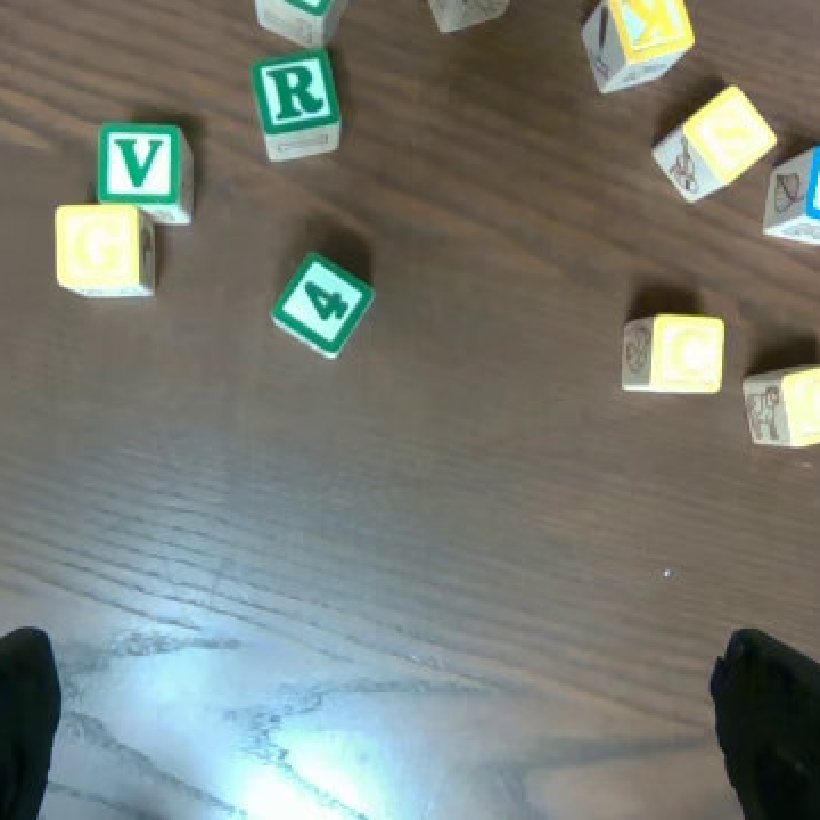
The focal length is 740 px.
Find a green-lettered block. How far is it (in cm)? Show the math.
Pixel: (322, 306)
Endpoints: (300, 340), (345, 272)
Size in the image = sqrt((345 - 300)^2 + (340 - 272)^2) = 82 px
Physical size: about 3.1 cm
Depth = focal length * physical size / size in the image = 740 * 3.1 / 82 = 28.0 cm
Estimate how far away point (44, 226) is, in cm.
30.2
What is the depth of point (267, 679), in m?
0.31
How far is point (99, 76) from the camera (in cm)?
30.3
